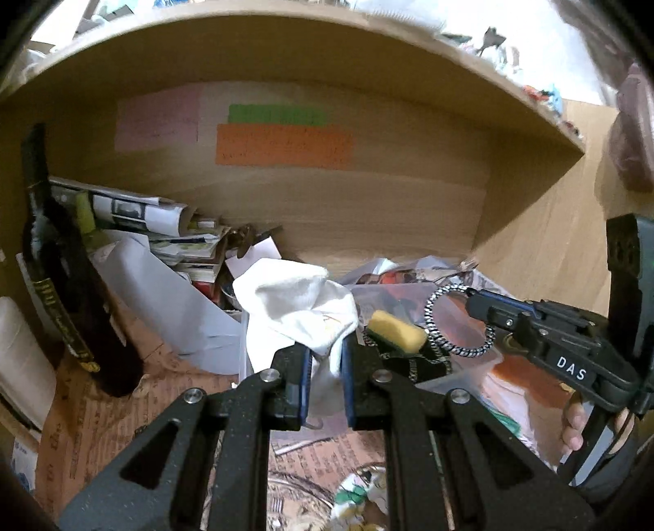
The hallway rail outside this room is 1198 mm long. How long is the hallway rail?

The hallway rail is 1198 mm long.

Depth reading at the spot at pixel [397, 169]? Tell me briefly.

Roughly 0.385 m.

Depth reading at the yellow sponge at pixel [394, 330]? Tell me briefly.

About 0.251 m from the camera.

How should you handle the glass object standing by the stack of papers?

Grip it firmly but gently around its body and keep it upright, since glass can break if it is dropped or knocked.

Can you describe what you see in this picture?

Your gripper is holding a white cloth in a cluttered wooden shelf with a bottle, stacked papers, a plastic container of odds and ends, and sticky notes on the back panel, while another gripper marked DANS is at the right.

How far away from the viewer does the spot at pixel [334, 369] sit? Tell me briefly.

Estimated at 0.105 m.

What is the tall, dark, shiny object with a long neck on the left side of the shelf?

It is a dark glass bottle.

